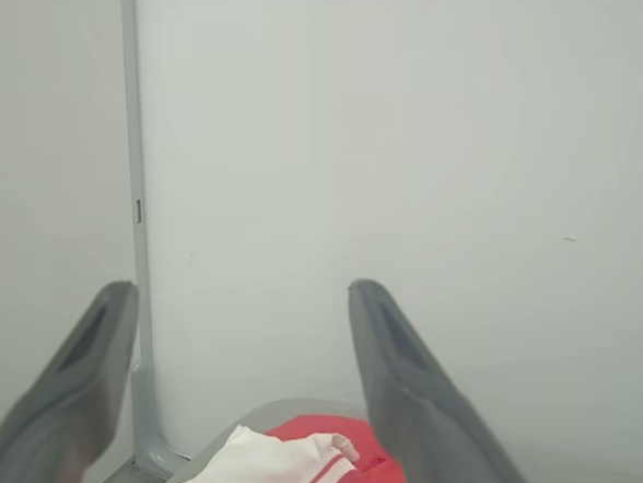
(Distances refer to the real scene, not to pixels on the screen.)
Query: Distance of the point at x=28, y=313 relative to the point at x=7, y=205?
Result: approximately 14.8 cm
Query: Let me check the distance from the point at x=490, y=259 to the point at x=136, y=23.
Result: approximately 61.8 cm
Query: Along the viewing direction, how far away is the point at x=479, y=124?
Result: approximately 64.9 cm
Query: How far away does the point at x=490, y=259 sit from the point where this was shot?
Result: approximately 67.1 cm
Query: Let me know the depth of the point at x=28, y=313.
Result: approximately 66.3 cm
Query: How far away from the viewer does the point at x=206, y=194 sit?
Result: approximately 81.2 cm
Query: the depth at the point at x=7, y=205?
Result: approximately 61.7 cm
Query: Which one is closer to the lens, the point at x=136, y=23 or the point at x=568, y=18, in this image?
Result: the point at x=568, y=18
